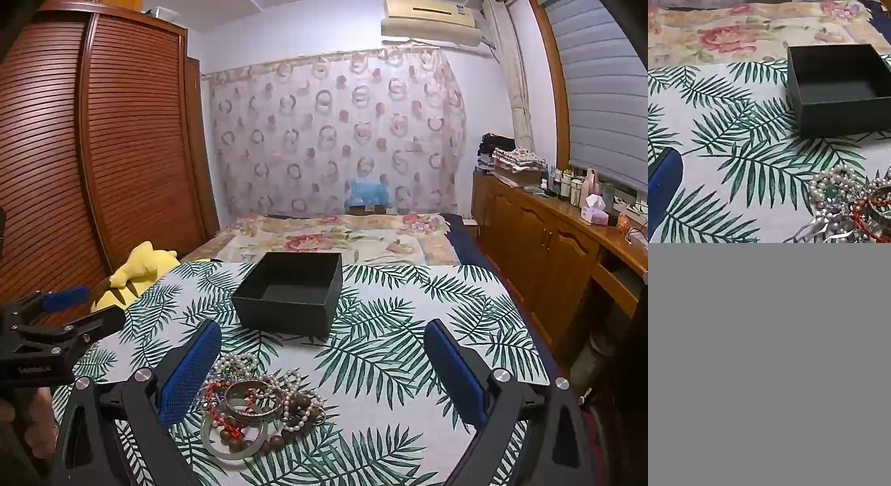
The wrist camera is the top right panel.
**Question:** In this image, is the lid @ (844, 89) over 20 cm away from the camera? True or false?
**Answer:** true

**Question:** Distance of point (752, 63) from camera < 69 cm? True or false?
**Answer:** true

**Question:** Depth check: is point (711, 157) in front of point (707, 76) from the camera's point of view? True or false?
**Answer:** true

**Question:** What depth would a depth sensor at the camera report for point (840, 132)? Round it.
**Answer:** 32 cm

**Question:** Let me know the depth of point (681, 237). Round it.
**Answer:** 24 cm

**Question:** If you measured from the camera, would point (772, 111) or point (691, 30) be closer?
**Answer:** point (772, 111)

**Question:** What is the distance between the lid @ (844, 89) and point (681, 237), measured point to point? Round it.
**Answer:** 29 cm

